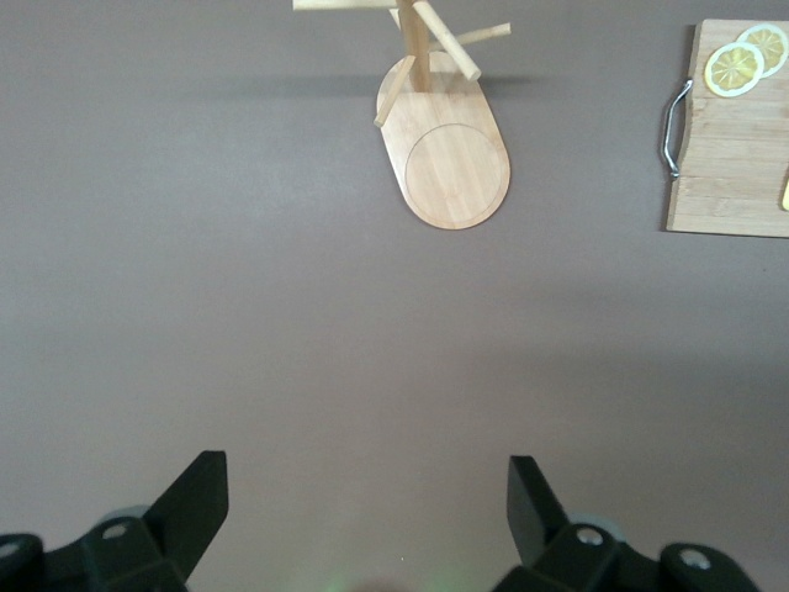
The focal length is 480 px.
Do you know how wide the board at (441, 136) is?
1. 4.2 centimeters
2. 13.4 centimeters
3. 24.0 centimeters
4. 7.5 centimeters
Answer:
2.
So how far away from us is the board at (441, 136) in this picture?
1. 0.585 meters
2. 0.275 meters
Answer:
1.
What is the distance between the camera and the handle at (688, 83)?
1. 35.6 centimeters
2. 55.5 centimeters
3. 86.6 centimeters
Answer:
2.
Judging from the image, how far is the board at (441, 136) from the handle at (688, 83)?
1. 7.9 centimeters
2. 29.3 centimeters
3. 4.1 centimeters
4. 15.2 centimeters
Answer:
2.
